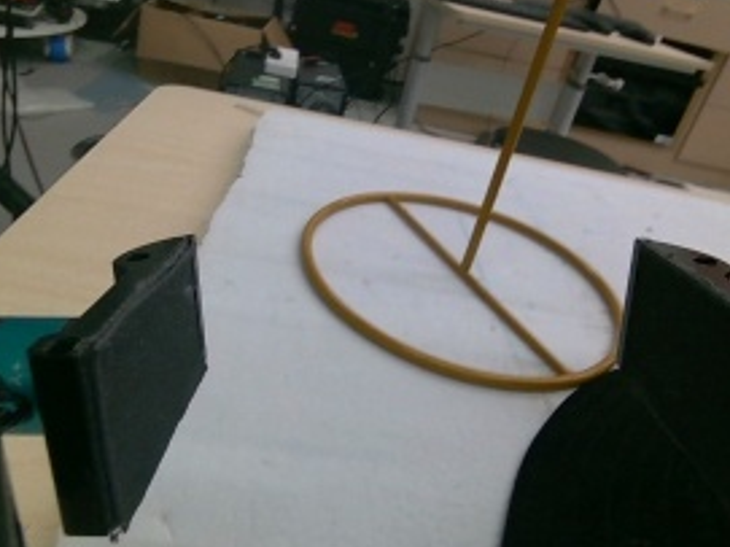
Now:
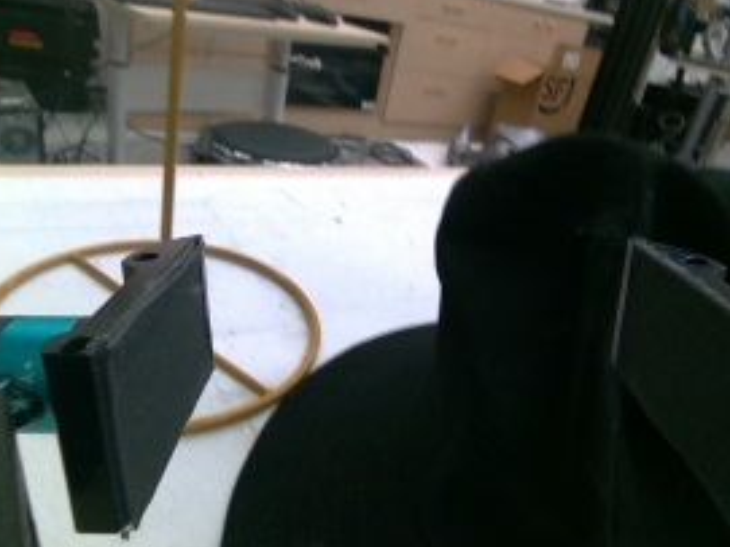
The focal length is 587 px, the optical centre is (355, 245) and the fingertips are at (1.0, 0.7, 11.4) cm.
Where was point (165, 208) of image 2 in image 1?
[496, 176]
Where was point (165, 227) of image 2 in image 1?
[491, 192]
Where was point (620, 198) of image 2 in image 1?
out of view
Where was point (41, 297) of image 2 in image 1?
[357, 225]
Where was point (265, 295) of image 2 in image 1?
[568, 280]
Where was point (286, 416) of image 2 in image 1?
[587, 402]
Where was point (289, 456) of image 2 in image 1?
[591, 443]
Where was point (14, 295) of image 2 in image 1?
[336, 217]
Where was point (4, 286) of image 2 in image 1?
[329, 208]
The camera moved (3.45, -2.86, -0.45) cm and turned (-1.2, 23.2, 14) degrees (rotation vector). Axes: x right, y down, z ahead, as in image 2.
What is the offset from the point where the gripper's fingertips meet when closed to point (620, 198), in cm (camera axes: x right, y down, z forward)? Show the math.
In image 1: out of view, so can't triangulate
Depth ≈ 16.1 cm
Right of the camera = (x - centre x) × depth / focal length = (620 - 355) × 16.1 / 587 = 7.3 cm
Down from the camera = (y - centre y) × depth / focal length = (198 - 245) × 16.1 / 587 = -1.3 cm
Offset = (right, down, depth) - fingertips = (7.3, -1.3, 16.1) - (1.0, 0.7, 11.4) = (6.3, -2.0, 4.7) cm
Would closing now pinch that exact spot? no
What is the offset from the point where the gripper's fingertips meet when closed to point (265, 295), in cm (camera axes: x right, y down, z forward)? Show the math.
In image 1: (568, 280)
Lens distortion: small
Corrected for the turn = (568, 280) rotated by (1.2, -23.2, -14) degrees = (324, 245)
Disparity in x = 324 - 265 = 59 px
Pixels from centre = 324 - 355 = -31 px
Depth = (focal length × move right - pixels from centre × move ahead) / disparity = (587 × 3.45 - (-31) × (-0.45)) / 59 = (2025.15 - 13.95) / 59 = 2011.2 / 59 = 34.1 cm
Right of the camera = (x - centre x) × depth / focal length = (265 - 355) × 34.1 / 587 = -5.2 cm
Down from the camera = (y - centre y) × depth / focal length = (295 - 245) × 34.1 / 587 = 2.9 cm
Offset = (right, down, depth) - fingertips = (-5.2, 2.9, 34.1) - (1.0, 0.7, 11.4) = (-6.2, 2.2, 22.7) cm
Would closing now pinch that exact spot? no
